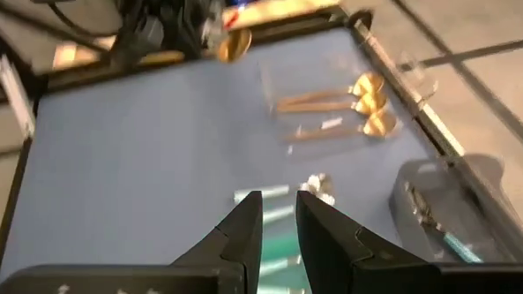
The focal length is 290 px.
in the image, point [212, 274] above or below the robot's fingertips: Below.
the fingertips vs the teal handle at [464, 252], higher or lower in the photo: Higher.
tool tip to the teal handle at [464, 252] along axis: 21.3 cm.
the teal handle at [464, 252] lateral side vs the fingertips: Right.
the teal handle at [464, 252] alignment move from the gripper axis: Right 26.3 cm / down 19.5 cm.
